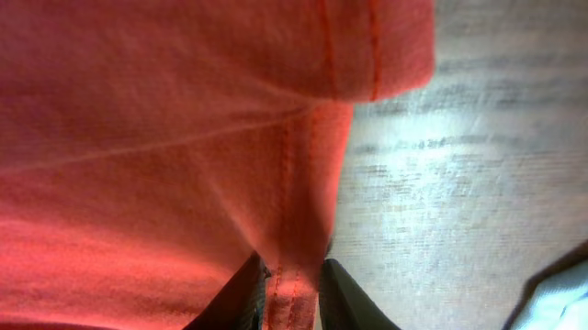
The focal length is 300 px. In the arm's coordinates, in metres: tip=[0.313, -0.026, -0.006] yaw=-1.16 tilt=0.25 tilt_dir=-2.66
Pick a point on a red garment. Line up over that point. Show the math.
Red garment: at (176, 100)
Where the gripper would land: (290, 267)
Offset right in the picture ≈ -0.024 m
Offset up in the picture ≈ 0.057 m
Picture right, in the arm's axes = (cos(yaw), sin(yaw)) = (cos(-1.16), sin(-1.16)) = (0.399, -0.917)
Picture up, in the arm's axes = (-sin(yaw), cos(yaw)) = (0.917, 0.399)
Move = offset right × picture right + offset up × picture up = -0.024 × (0.399, -0.917) + 0.057 × (0.917, 0.399) = (0.043, 0.045) m
New position = tip + move = (0.313, -0.026) + (0.043, 0.045) = (0.356, 0.019) m
Length of the move = √(0.043² + 0.045²) = 0.062 m
Lined up to begin with (within 0.02 m)? 0.062 ≥ 0.02, so no
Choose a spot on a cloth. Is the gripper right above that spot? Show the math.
Cloth: at (556, 308)
Where the gripper would land: (290, 267)
Offset right in the picture ≈ 0.098 m
Offset up in the picture ≈ -0.023 m
Picture right, in the arm's axes = (cos(yaw), sin(yaw)) = (cos(-1.16), sin(-1.16)) = (0.399, -0.917)
Picture up, in the arm's axes = (-sin(yaw), cos(yaw)) = (0.917, 0.399)
Move = offset right × picture right + offset up × picture up = 0.098 × (0.399, -0.917) + (-0.023) × (0.917, 0.399) = (0.018, -0.099) m
New position = tip + move = (0.313, -0.026) + (0.018, -0.099) = (0.331, -0.125) m
Length of the move = √(0.018² + (-0.099)²) = 0.101 m
Lined up (within 0.02 m)? 0.101 ≥ 0.02, so no
